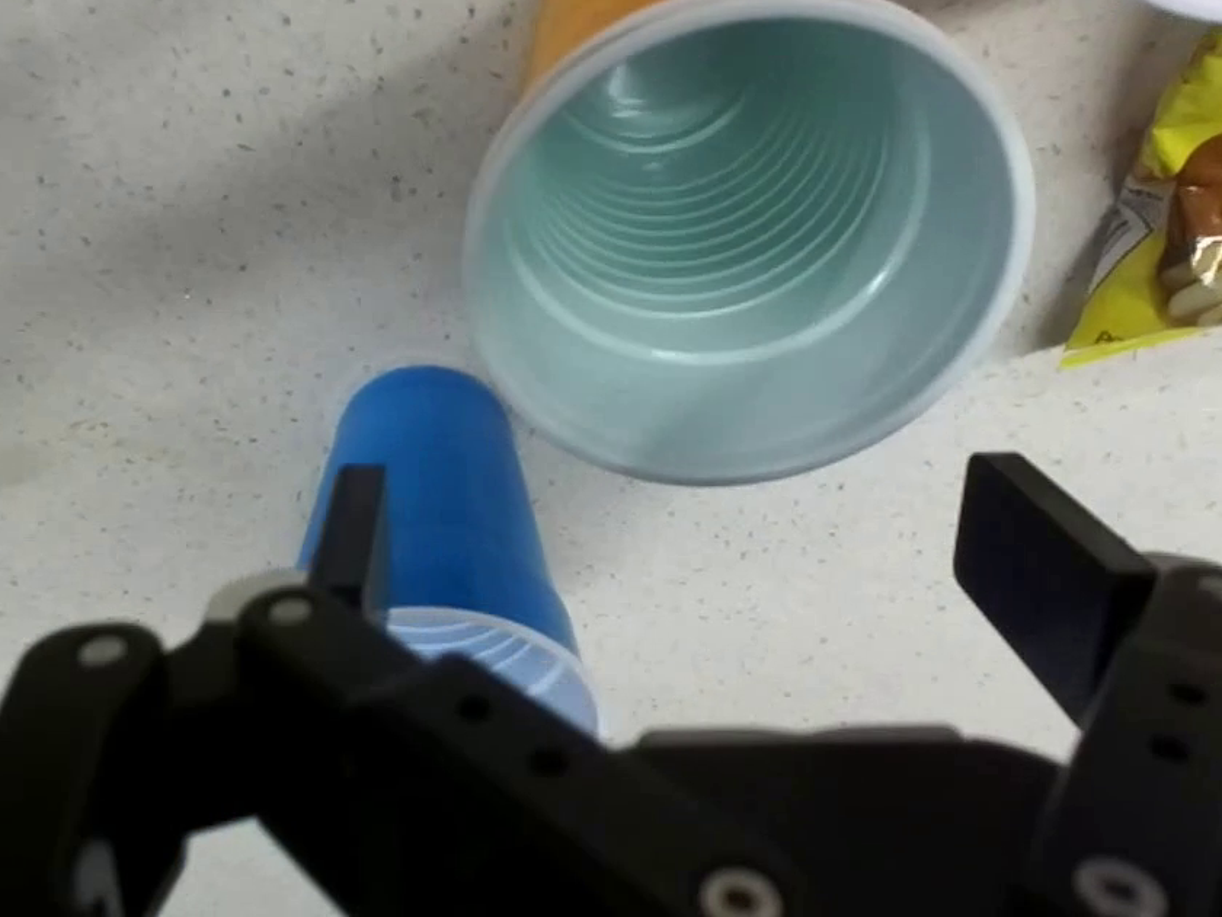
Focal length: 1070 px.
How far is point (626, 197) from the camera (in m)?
0.257
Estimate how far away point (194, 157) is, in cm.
29.2
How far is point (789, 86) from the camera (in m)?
0.239
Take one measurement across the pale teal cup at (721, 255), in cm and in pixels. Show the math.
Actual size ≈ 9.0 cm
Edges: (523, 417), (959, 62)
Apparent size = √((959 - 523)² + (417 - 62)²) = 562 px
